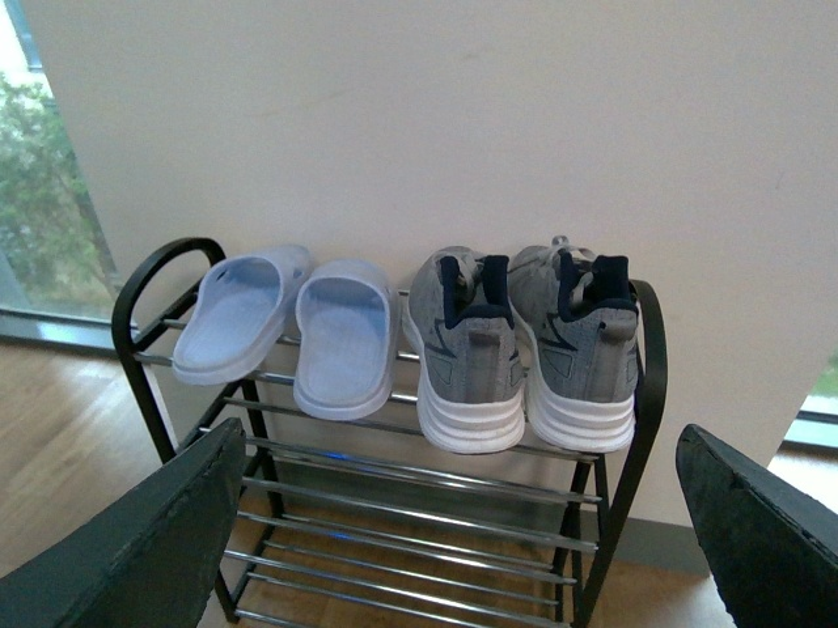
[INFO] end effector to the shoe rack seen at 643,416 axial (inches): 7.6
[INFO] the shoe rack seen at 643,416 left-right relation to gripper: right
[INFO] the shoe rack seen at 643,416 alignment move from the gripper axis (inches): right by 5.6, then down by 6.3
